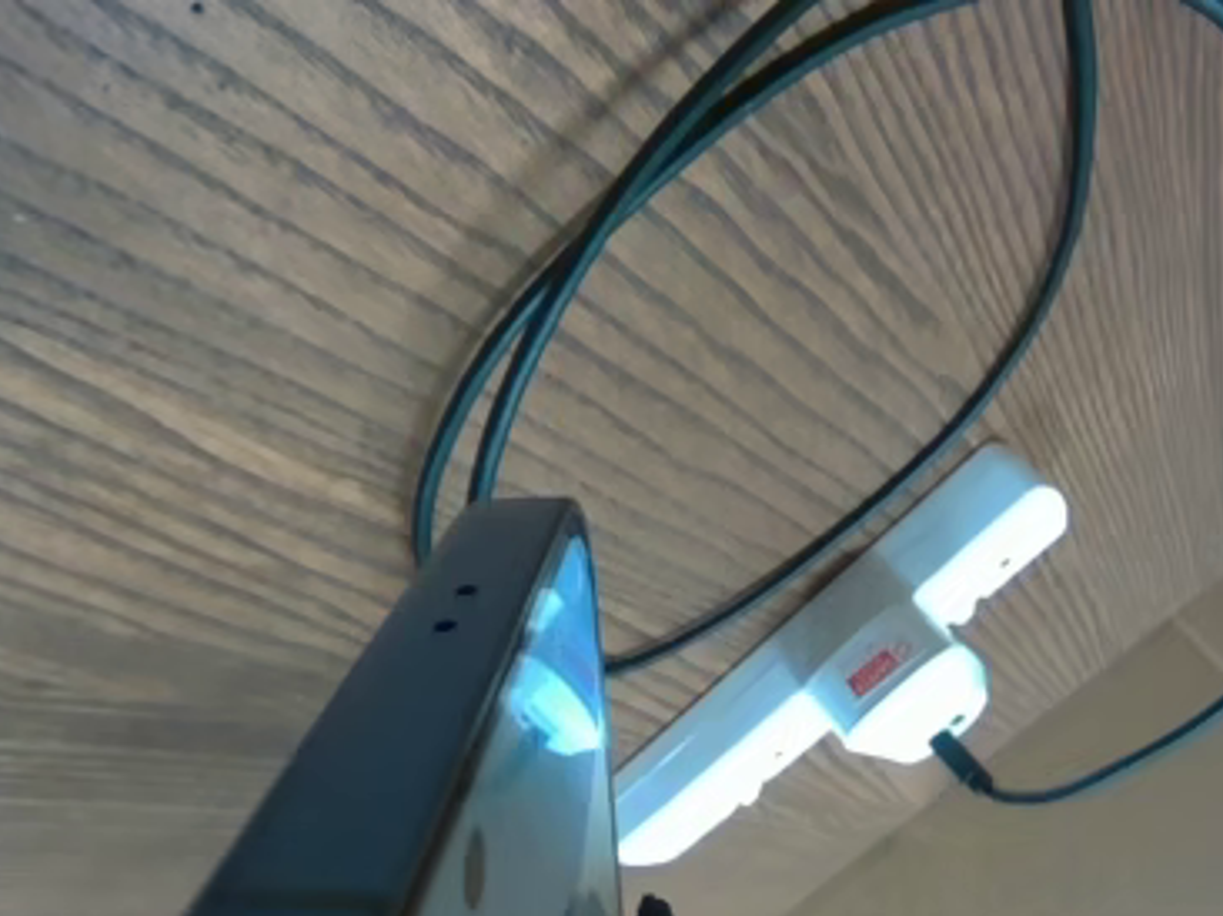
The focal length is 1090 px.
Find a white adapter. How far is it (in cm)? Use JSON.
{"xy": [863, 670], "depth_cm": 35.8}
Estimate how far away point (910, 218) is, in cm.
25.6
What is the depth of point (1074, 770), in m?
0.68
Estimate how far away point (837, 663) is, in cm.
36.4
